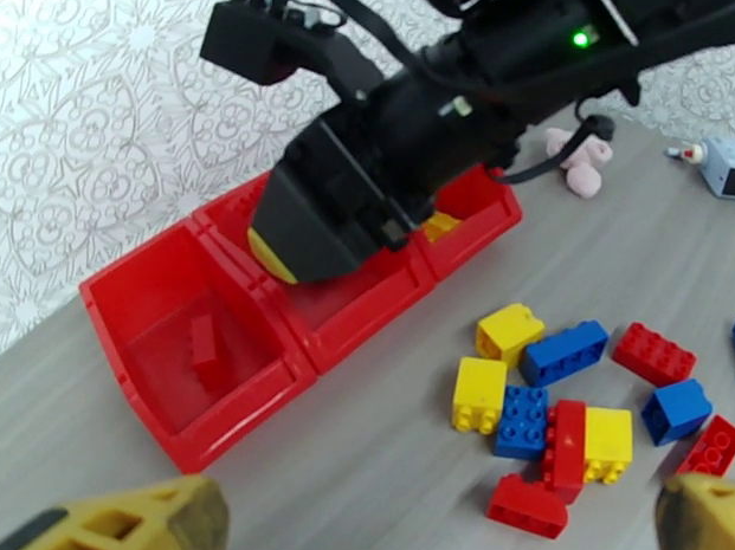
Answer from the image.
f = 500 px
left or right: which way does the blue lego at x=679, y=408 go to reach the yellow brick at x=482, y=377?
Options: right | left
left

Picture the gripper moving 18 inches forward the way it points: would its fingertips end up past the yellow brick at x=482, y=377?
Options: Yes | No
Yes

